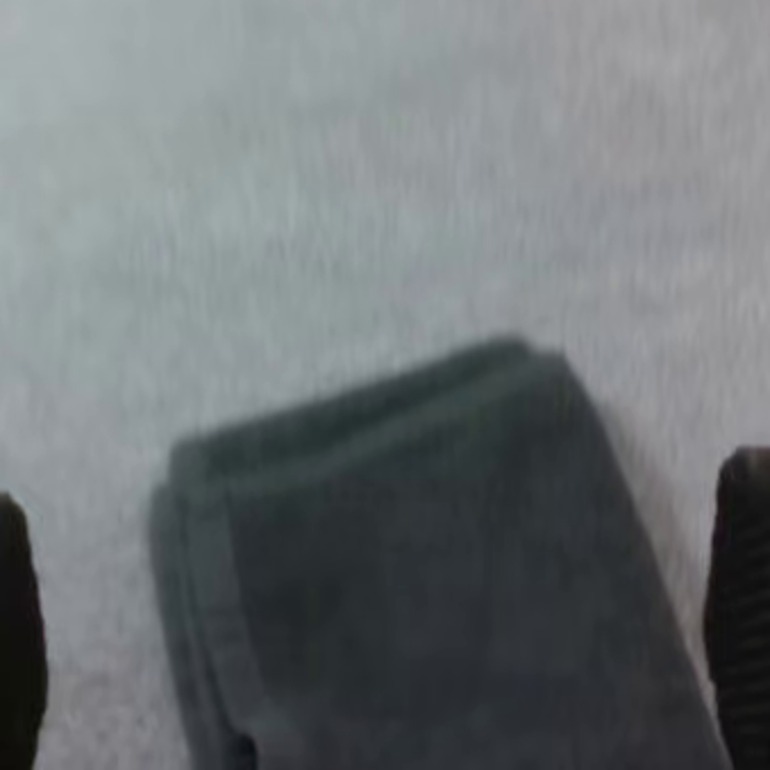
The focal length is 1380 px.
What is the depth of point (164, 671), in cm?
45.6
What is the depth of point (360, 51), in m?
0.578
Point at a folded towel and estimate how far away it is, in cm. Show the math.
Location: (423, 568)
Opposite edges: (181, 693), (648, 541)
Apparent span = √((648 − 181)² + (693 − 541)²) = 491 px
Real span ≈ 15.5 cm
Depth = focal length × real span / apparent span = 1380 × 15.5 / 491 = 43.6 cm
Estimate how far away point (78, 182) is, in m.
0.567
